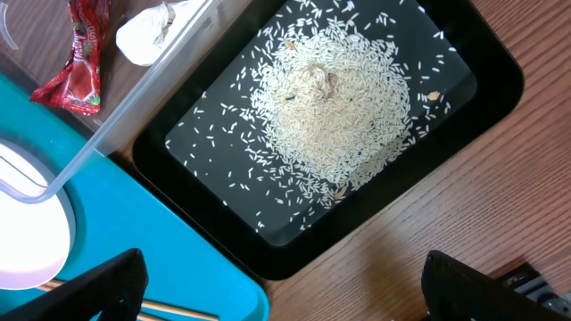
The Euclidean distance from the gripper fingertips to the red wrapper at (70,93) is 0.275m.
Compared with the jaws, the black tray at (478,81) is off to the right.
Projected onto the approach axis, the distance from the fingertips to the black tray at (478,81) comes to 0.176m.
